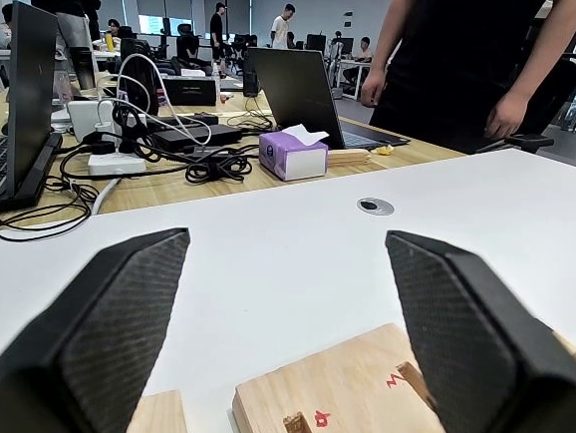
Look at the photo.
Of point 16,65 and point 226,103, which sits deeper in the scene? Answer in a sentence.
Of point 16,65 and point 226,103, the one sitting further away is point 226,103.
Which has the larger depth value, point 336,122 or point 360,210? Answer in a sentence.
Of point 336,122 and point 360,210, the more remote from the camera is point 336,122.
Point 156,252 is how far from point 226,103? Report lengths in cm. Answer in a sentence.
A straight line from point 226,103 to point 156,252 would be 138.8 centimetres long.
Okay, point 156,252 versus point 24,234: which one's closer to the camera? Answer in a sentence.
Point 156,252 and point 24,234 differ in depth, and the closer of them is point 156,252.
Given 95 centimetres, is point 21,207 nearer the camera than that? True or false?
true
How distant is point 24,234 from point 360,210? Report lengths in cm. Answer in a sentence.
The real-world distance between point 360,210 and point 24,234 is approximately 46.7 centimetres.
